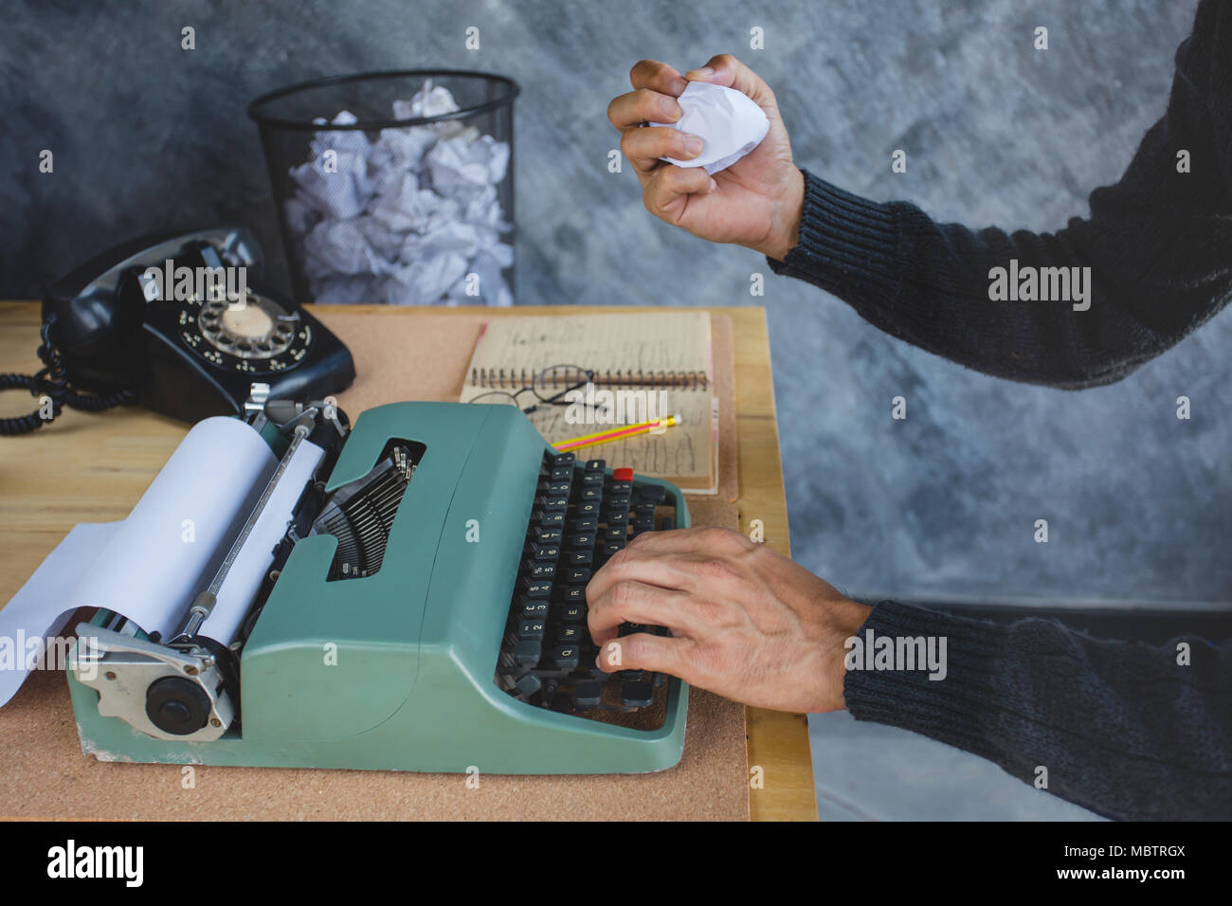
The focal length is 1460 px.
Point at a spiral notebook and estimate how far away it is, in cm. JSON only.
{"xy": [619, 385], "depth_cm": 112.1}
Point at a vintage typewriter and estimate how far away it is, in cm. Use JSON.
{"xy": [394, 611], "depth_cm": 75.9}
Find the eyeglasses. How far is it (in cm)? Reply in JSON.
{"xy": [536, 385], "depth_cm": 112.4}
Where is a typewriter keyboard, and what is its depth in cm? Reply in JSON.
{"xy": [561, 588], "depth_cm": 83.6}
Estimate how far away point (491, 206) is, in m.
1.370
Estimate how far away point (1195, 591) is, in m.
1.635
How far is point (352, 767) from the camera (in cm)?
77.8
